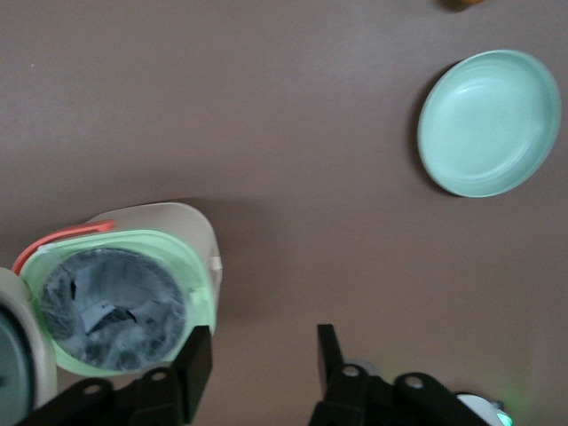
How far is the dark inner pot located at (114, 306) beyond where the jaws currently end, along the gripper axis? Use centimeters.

17.2

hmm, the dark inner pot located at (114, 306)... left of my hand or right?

left

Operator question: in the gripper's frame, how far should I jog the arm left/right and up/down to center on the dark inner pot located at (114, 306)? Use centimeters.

left 16.2 and down 6.1

